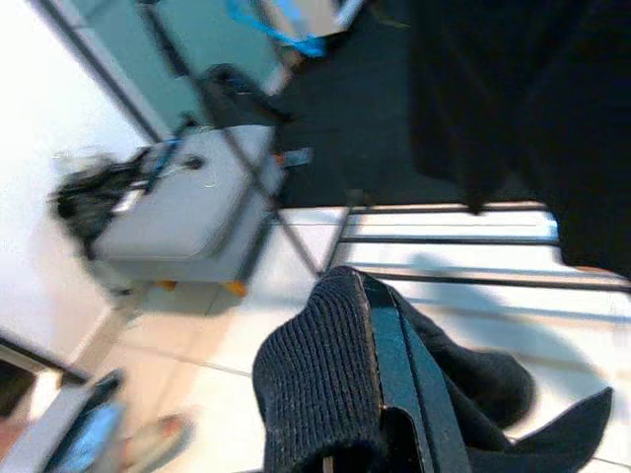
The picture puts point <409, 336> at a depth of 7.7 cm.
Point <382, 344> lies at roughly 7.2 cm from the camera.
Looking through the camera, point <335, 423> is about 6.0 cm away.
The camera is separated from point <274, 376> by 7.5 cm.
From where the picture was taken, point <411, 425> is about 6.1 cm away.
From the viewpoint of this photo, point <402, 381> is 6.6 cm away.
The estimated depth of point <330, 426> from the camera is 6.0 cm.
The real-world distance between point <411, 425> and point <335, 423> is approximately 1.2 cm.
